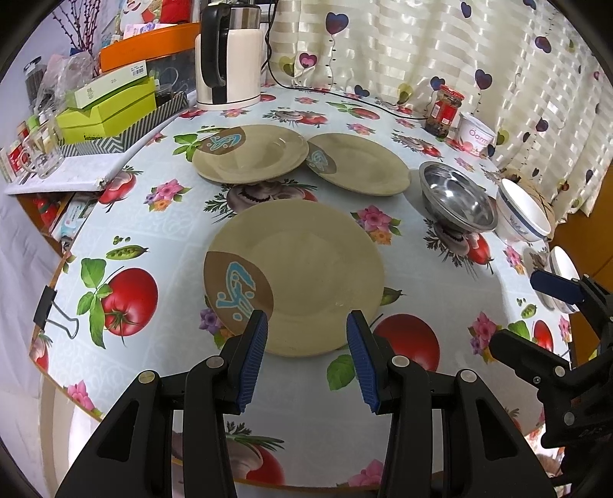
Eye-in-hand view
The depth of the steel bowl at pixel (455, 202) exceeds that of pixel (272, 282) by 0.099 meters.
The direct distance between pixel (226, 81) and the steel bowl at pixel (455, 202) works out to 0.453 meters.
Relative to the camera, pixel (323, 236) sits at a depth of 0.219 meters.
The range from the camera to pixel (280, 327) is 0.166 meters.
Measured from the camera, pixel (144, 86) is 0.286 meters away.
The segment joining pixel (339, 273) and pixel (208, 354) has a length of 0.125 meters.
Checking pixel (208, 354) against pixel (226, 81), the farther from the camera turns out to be pixel (226, 81).
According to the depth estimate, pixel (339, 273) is 0.201 meters from the camera.
